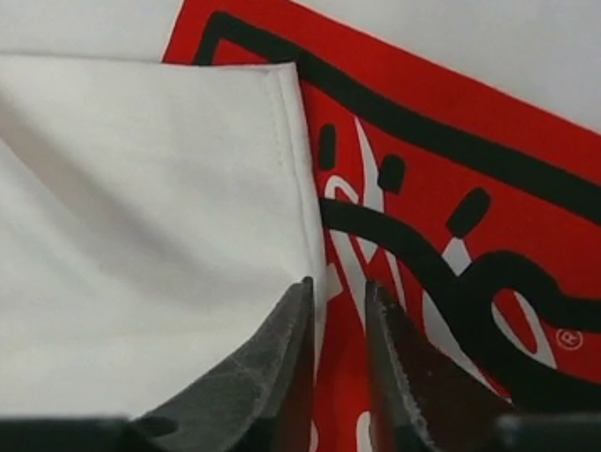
[request] Give the lateral move that would center the gripper on the white cloth @ (71, 231). Answer in a sentence.
[reply] For the fingers to line up with the white cloth @ (71, 231), the hand should shift 79 millimetres left.
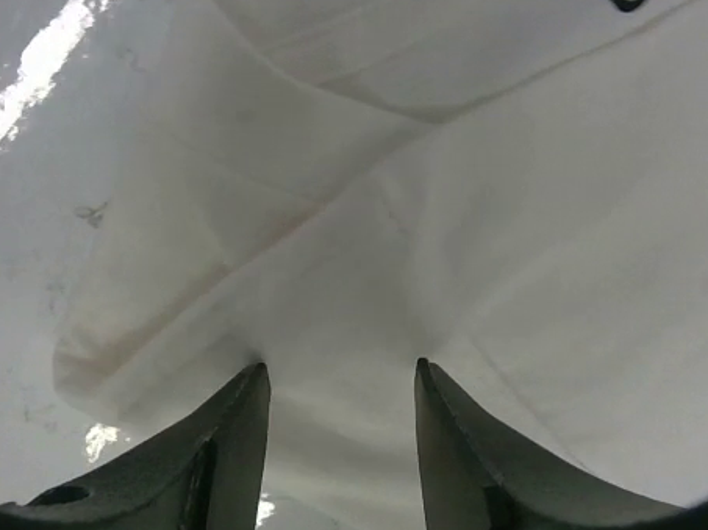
[request] Give the lateral move that would center the gripper on the cloth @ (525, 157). Answer in a sentence.
[reply] For the fingers to line up with the cloth, the hand should shift 42 millimetres right.
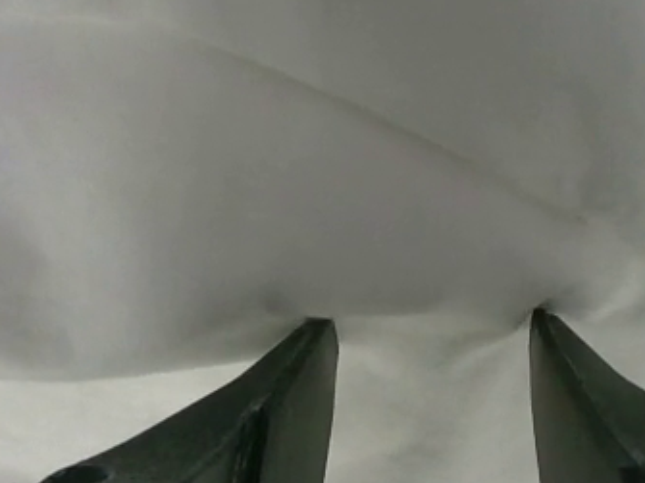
[request] Give the lateral move that would center the gripper on the cloth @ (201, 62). Answer in a sentence.
[reply] For the fingers to line up with the cloth, the hand should shift 36 millimetres left.
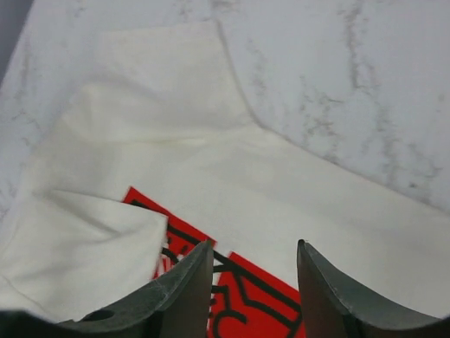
[request] Give the lateral move that would center the gripper on the cloth @ (168, 141). Answer in a sentence.
[reply] For the fingers to line up with the cloth @ (168, 141), the hand should shift 99 millimetres left.
